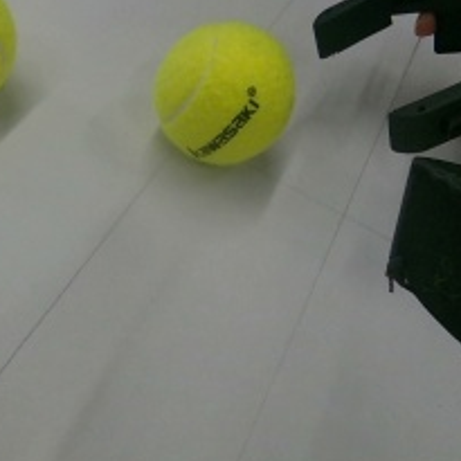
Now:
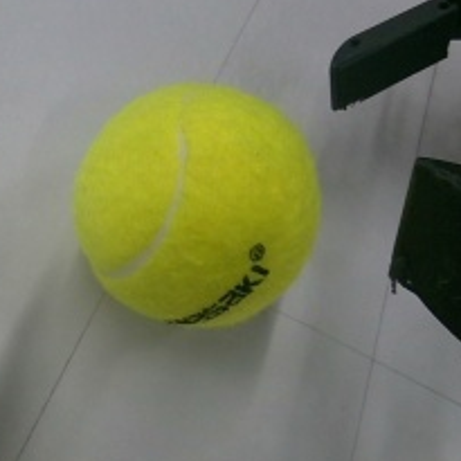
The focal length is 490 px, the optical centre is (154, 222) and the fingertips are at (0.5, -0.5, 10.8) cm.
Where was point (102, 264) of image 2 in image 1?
[168, 110]
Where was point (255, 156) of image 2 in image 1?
[251, 44]
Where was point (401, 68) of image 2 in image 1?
[362, 30]
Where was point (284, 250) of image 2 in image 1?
[268, 94]
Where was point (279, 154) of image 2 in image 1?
[266, 44]
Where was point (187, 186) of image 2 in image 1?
[215, 55]
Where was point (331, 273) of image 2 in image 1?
[318, 166]
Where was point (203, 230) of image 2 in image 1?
[223, 76]
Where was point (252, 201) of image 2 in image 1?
[249, 62]
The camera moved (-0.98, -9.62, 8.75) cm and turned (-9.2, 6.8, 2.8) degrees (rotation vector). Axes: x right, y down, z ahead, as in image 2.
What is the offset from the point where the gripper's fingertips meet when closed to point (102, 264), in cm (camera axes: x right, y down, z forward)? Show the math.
In image 1: (168, 110)
Lens distortion: small
Without the rotation = (168, 110) rotated by (9.2, -6.8, -2.8) degrees = (101, 23)
Disparity in y = 23 − 264 = -241 px
Pixels from centre = 23 − 222 = -199 px
Depth = (focal length × move down − pixels from centre × move ahead) / disparity = (490 × (-9.62) − (-199) × 8.75) / (-241) = (-4713.8 − (-1741.25)) / (-241) = -2972.55 / (-241) = 12.3 cm
Right of the camera = (x − centre x) × depth / focal length = (102 − 154) × 12.3 / 490 = -1.3 cm
Down from the camera = (y − centre y) × depth / focal length = (264 − 222) × 12.3 / 490 = 1.1 cm
Offset = (right, down, depth) − fingertips = (-1.3, 1.1, 12.3) − (0.5, -0.5, 10.8) = (-1.8, 1.6, 1.5) cm
Would the fingertips close on that exact spot? no
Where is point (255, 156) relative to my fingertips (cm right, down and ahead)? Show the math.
In image 1: (251, 44)
Lens distortion: small
Without the rotation = (251, 44) rotated by (9.2, -6.8, -2.8) degrees = (185, -51)
Disparity in y = -51 − 156 = -207 px
Pixels from centre = -51 − 222 = -273 px
Depth = (focal length × move down − pixels from centre × move ahead) / disparity = (490 × (-9.62) − (-273) × 8.75) / (-207) = (-4713.8 − (-2388.75)) / (-207) = -2325.05 / (-207) = 11.2 cm
Right of the camera = (x − centre x) × depth / focal length = (255 − 154) × 11.2 / 490 = 2.3 cm
Down from the camera = (y − centre y) × depth / focal length = (156 − 222) × 11.2 / 490 = -1.5 cm
Offset = (right, down, depth) − fingertips = (2.3, -1.5, 11.2) − (0.5, -0.5, 10.8) = (1.8, -1.0, 0.4) cm
Would the fingertips close on that exact spot? maybe
